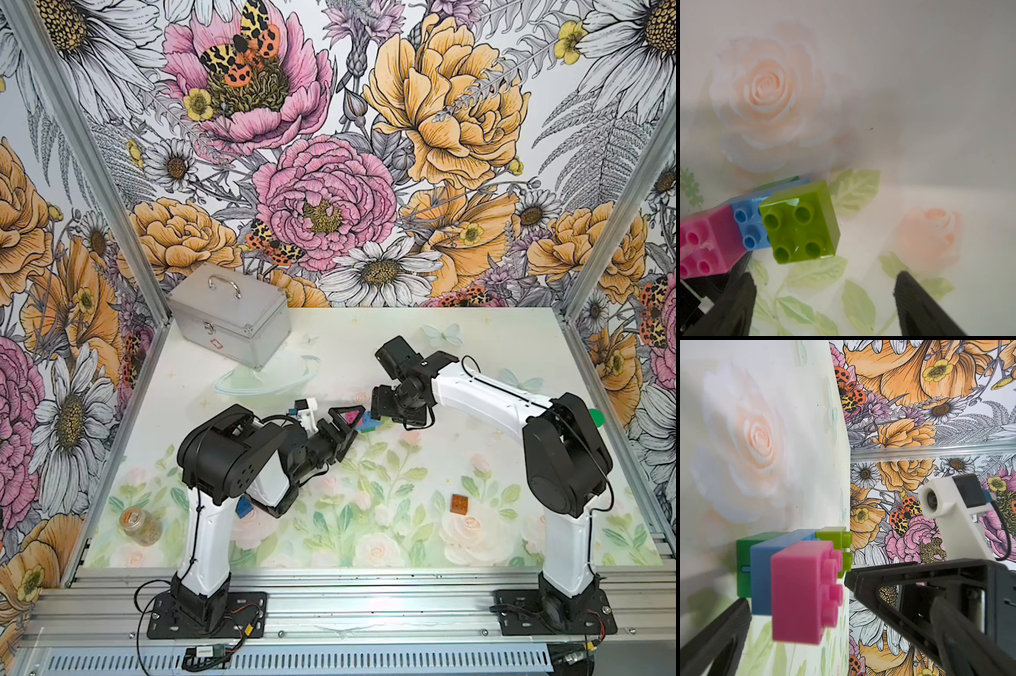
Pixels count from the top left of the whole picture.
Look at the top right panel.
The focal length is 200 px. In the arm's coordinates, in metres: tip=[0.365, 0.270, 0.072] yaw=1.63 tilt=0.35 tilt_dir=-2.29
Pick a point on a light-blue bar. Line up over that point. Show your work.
Light-blue bar: at (748, 223)
Spot straight below the gripper: (845, 217)
Gap right in the picture: about -0.052 m
Gap up in the picture: about 0.011 m (measured in the arm's xy plane; from this camera angle, the point appears below the landing spot)
Picture right, in the arm's axes = (cos(yaw), sin(yaw)) = (cos(1.63), sin(1.63)) = (-0.059, 0.998)
Picture up, in the arm's axes = (-sin(yaw), cos(yaw)) = (-0.998, -0.059)
Move = gap right * picture right + gap up * picture up = -0.052 * (-0.059, 0.998) + 0.011 * (-0.998, -0.059) = (-0.008, -0.053) m
Target = tip + move = (0.365, 0.270) + (-0.008, -0.053) = (0.357, 0.217) m
Distance to move = sqrt((-0.008)^2 + (-0.053)^2) = 0.054 m
Already lined up (within 0.02 m)? 0.054 >= 0.02, so no
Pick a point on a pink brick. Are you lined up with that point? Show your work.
Pink brick: at (705, 244)
Spot straight below the gripper: (845, 217)
Gap right in the picture: about -0.070 m
Gap up in the picture: about 0.005 m (measured in the arm's xy plane; from this camera angle, the point appears below the landing spot)
Picture right, in the arm's axes = (cos(yaw), sin(yaw)) = (cos(1.63), sin(1.63)) = (-0.059, 0.998)
Picture up, in the arm's axes = (-sin(yaw), cos(yaw)) = (-0.998, -0.059)
Move = gap right * picture right + gap up * picture up = -0.070 * (-0.059, 0.998) + 0.005 * (-0.998, -0.059) = (-0.001, -0.070) m
Target = tip + move = (0.365, 0.270) + (-0.001, -0.070) = (0.364, 0.200) m
Distance to move = sqrt((-0.001)^2 + (-0.070)^2) = 0.070 m
Lined up (within 0.02 m)? 0.070 >= 0.02, so no
